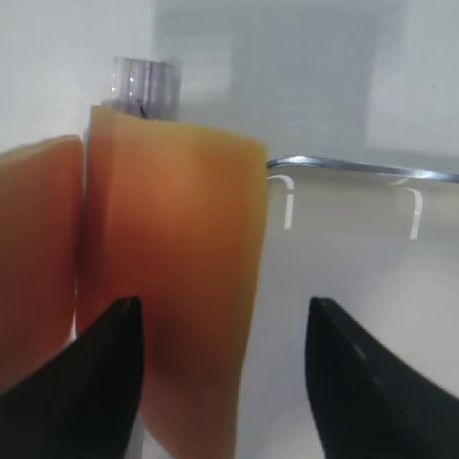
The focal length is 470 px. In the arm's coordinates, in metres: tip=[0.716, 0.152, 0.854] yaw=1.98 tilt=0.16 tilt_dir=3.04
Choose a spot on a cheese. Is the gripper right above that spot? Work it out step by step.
Cheese: at (168, 277)
Where the gripper would land: (225, 316)
Offset right in the picture ≈ -0.014 m
Offset up in the picture ≈ 0.013 m
Picture right, in the arm's axes = (cos(yaw), sin(yaw)) = (cos(1.98), sin(1.98)) = (-0.398, 0.917)
Picture up, in the arm's axes = (-sin(yaw), cos(yaw)) = (-0.917, -0.398)
Move = offset right × picture right + offset up × picture up = -0.014 × (-0.398, 0.917) + 0.013 × (-0.917, -0.398) = (-0.006, -0.018) m
New position = tip + move = (0.716, 0.152) + (-0.006, -0.018) = (0.710, 0.134) m
Length of the move = √((-0.006)² + (-0.018)²) = 0.019 m
Lined up (within 0.02 m)? 0.019 < 0.02, so yes
